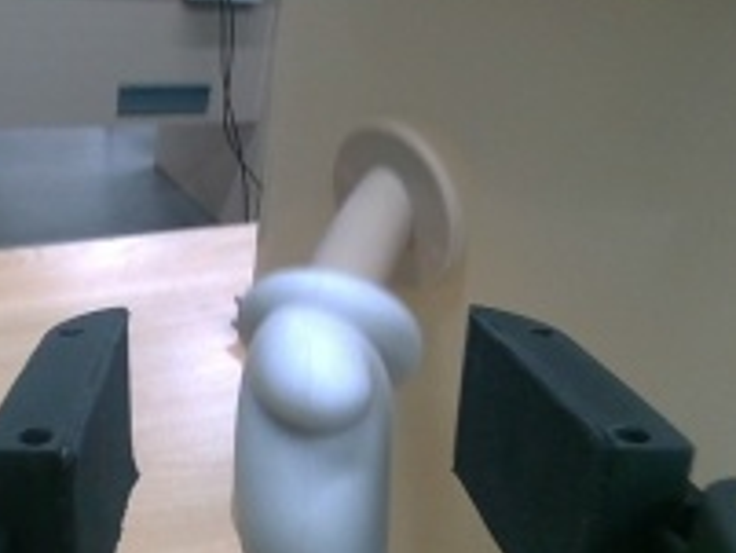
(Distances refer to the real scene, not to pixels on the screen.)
- How far apart, point to point, are the spot at x=217, y=551 and the spot at x=657, y=16?
- roughly 27.4 centimeters
- Which is nearest the camera out of the spot at x=455, y=221 and the spot at x=144, y=357?
- Looks like the spot at x=455, y=221.
- What depth does the camera see the spot at x=664, y=525 at?
- About 7.9 centimeters from the camera.
- how much behind the spot at x=217, y=551 is the spot at x=71, y=188
- The gap is 169.4 centimeters.
- How far off is the spot at x=455, y=221 from the spot at x=71, y=188?
- Around 203.3 centimeters.
- Looking at this photo, what's the depth of the spot at x=657, y=16?
- The spot at x=657, y=16 sits about 14.4 centimeters away.
- Tell me how far into the scene the spot at x=488, y=111 sits, measured from the camera.
- Somewhere near 16.9 centimeters.
- what is distance between the spot at x=488, y=111 and the spot at x=144, y=357
- About 33.0 centimeters, straight-line.
